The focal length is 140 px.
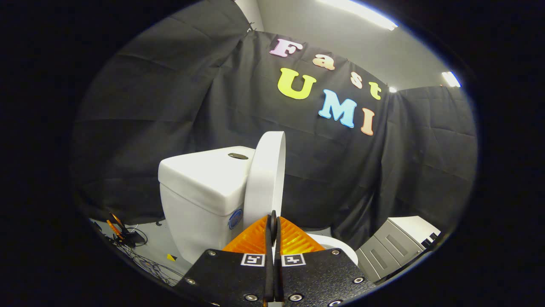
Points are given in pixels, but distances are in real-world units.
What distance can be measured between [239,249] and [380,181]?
4.553ft

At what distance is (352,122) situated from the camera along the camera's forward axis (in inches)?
44.50

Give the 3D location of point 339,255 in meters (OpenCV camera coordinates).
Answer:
(0.040, 0.071, 0.063)

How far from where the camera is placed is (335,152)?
1.11 metres

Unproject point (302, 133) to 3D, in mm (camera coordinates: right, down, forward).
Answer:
(198, -229, 1054)

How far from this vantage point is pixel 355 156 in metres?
1.14

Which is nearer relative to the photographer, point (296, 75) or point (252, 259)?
point (252, 259)

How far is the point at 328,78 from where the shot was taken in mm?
1094

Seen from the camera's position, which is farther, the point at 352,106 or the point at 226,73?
the point at 352,106

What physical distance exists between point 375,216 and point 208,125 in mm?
1666

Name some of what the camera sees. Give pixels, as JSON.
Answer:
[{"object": "blue round sticker", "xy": [236, 218]}, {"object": "tank", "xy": [205, 192]}, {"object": "small yellow marker", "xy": [171, 257]}, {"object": "toilet seat", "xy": [336, 244]}, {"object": "dark flush button", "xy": [237, 156]}, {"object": "toilet lid", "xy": [265, 179]}]

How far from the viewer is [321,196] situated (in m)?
1.12

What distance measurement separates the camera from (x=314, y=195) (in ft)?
3.64

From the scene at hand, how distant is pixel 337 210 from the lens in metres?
1.19

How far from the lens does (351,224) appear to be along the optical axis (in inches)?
43.13

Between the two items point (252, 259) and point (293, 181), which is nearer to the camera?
point (252, 259)

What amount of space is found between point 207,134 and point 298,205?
0.96 m

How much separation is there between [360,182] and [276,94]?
1194 mm
